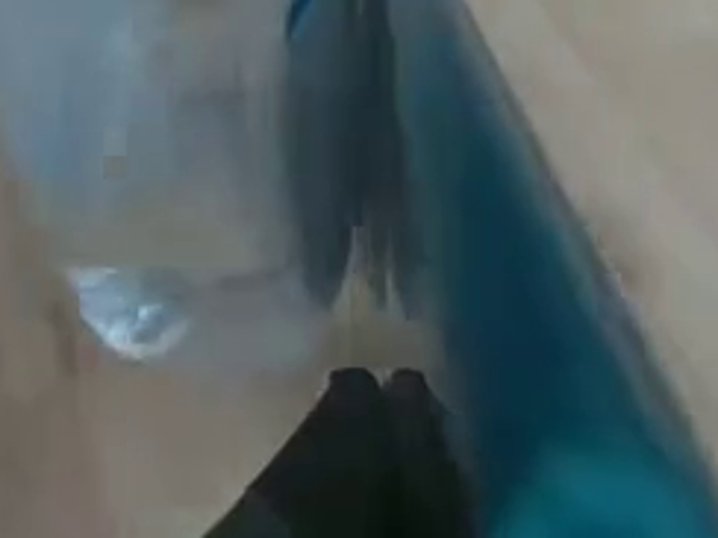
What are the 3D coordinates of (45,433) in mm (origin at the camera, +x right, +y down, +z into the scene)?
(-75, 39, 225)

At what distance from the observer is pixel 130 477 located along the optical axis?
22.0 cm

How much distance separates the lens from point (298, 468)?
79 mm

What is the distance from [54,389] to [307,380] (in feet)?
0.204

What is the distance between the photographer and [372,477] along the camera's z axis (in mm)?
79

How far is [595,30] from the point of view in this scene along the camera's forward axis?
0.286m

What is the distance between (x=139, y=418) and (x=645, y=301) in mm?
128

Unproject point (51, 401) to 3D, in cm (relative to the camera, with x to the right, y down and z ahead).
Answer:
(-7.5, 3.2, 22.9)

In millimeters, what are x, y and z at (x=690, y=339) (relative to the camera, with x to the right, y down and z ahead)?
(81, 17, 237)

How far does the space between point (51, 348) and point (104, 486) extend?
0.129 feet

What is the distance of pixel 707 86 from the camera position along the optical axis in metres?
0.275

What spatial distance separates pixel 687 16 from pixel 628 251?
0.087 m

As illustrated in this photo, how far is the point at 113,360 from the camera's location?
0.235 m

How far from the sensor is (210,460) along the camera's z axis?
0.222m

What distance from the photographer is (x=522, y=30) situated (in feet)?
0.940

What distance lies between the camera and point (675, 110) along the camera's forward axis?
0.889 ft
